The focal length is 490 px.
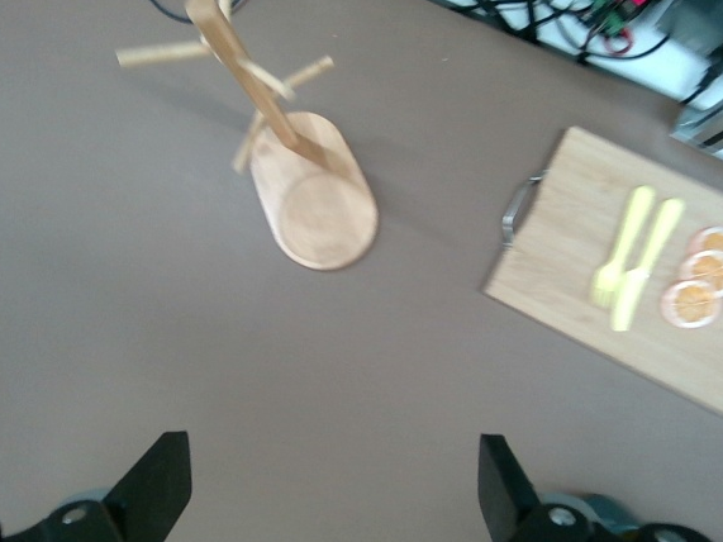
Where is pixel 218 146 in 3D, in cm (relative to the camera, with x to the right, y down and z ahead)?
(-19.6, -17.1, 67.5)

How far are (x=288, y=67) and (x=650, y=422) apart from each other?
654mm

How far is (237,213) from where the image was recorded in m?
0.663

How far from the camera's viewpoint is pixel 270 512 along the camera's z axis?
620mm

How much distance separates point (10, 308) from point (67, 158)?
223 millimetres

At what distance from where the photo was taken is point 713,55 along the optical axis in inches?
24.23

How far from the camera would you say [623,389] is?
1.947ft

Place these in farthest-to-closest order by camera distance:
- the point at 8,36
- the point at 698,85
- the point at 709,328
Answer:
the point at 8,36 > the point at 698,85 > the point at 709,328

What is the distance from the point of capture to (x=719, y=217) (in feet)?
1.925

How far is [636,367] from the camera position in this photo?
58.3cm

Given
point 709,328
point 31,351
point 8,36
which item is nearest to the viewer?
point 709,328

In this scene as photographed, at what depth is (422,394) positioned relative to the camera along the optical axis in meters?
0.616

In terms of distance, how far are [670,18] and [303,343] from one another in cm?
62.5

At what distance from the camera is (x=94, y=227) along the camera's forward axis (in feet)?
2.231

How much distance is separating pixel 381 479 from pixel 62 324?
478mm

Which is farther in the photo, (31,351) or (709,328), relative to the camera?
(31,351)

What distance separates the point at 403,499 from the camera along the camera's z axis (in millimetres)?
605

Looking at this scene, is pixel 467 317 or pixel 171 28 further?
pixel 171 28

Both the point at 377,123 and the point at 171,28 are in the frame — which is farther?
the point at 171,28

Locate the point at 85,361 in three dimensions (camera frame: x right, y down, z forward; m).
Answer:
(-0.375, 0.123, 0.663)

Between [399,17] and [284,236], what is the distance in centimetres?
33.9

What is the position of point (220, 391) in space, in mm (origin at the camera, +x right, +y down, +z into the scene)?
(-184, 158, 641)

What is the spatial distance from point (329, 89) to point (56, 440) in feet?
1.972
